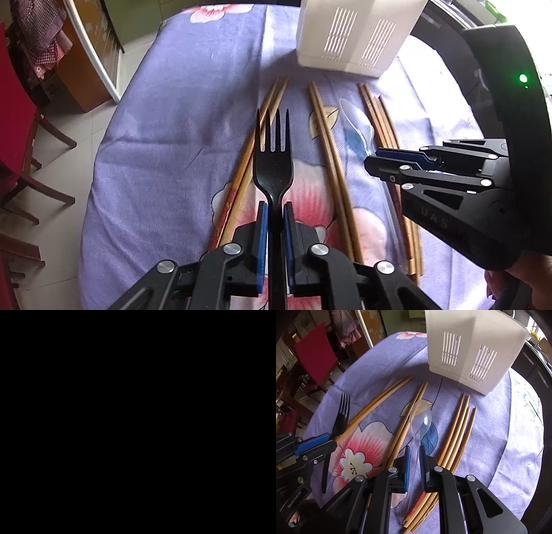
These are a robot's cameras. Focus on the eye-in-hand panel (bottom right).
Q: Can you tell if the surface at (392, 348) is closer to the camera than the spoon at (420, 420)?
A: No
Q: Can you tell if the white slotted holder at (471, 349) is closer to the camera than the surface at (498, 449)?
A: Yes
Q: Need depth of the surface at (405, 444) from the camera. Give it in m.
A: ~0.152 metres
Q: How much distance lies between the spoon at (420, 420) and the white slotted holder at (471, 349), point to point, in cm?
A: ~13.4 centimetres
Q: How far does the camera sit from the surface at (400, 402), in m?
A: ~0.178 metres
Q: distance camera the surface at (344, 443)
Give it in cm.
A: ~16.0 centimetres
